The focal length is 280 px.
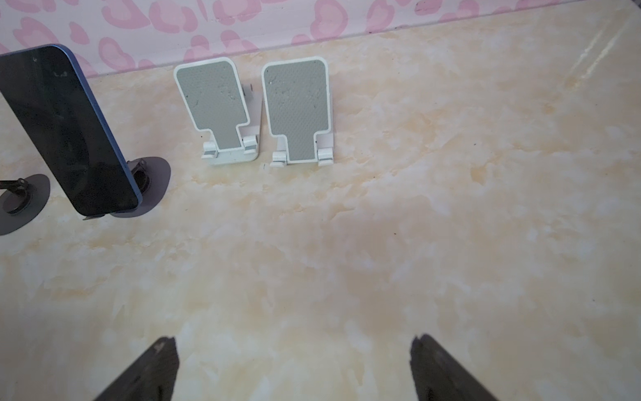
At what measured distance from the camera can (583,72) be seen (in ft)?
1.114

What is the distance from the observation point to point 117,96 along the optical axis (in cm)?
41.2

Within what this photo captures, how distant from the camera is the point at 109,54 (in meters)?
0.451

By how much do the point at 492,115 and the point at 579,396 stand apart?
0.239 m

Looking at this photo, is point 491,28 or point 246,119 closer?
point 246,119

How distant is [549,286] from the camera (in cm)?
23.8

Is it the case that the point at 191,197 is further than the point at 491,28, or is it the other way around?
the point at 491,28

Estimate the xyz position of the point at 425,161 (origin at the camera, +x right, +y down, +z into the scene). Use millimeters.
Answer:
(108, -39, 302)

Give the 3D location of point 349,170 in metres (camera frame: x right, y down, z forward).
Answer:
(0.030, -0.031, 0.305)

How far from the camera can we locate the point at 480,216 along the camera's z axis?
269 mm

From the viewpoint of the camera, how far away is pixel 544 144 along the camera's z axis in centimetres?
30.0

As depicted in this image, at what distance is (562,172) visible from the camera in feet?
0.930

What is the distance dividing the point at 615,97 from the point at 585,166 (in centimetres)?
9.7

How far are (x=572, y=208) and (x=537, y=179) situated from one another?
0.034 m

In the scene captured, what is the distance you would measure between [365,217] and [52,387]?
1.050 feet

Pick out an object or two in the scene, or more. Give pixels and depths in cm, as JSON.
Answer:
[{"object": "blue-edged phone", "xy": [61, 130], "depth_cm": 22.2}, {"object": "marble-look table", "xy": [453, 245], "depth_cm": 25.9}]

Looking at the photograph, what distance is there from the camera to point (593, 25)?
374 millimetres
